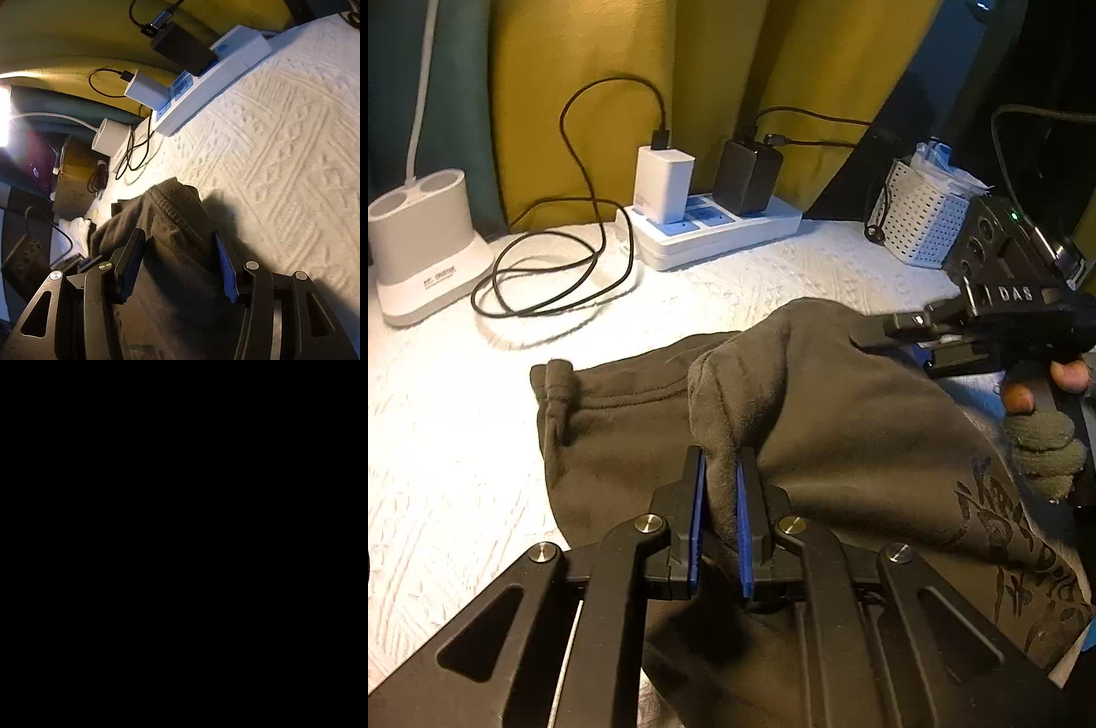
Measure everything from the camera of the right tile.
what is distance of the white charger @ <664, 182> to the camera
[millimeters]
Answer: It's roughly 230 millimeters from the lens.
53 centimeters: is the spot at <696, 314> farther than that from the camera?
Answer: no
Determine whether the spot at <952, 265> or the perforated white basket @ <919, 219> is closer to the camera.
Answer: Looks like the perforated white basket @ <919, 219>.
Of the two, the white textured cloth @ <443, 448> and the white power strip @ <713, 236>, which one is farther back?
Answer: The white power strip is farther.
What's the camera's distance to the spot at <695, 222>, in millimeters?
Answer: About 270 millimeters.
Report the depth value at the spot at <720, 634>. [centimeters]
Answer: Close to 10.2 centimeters.
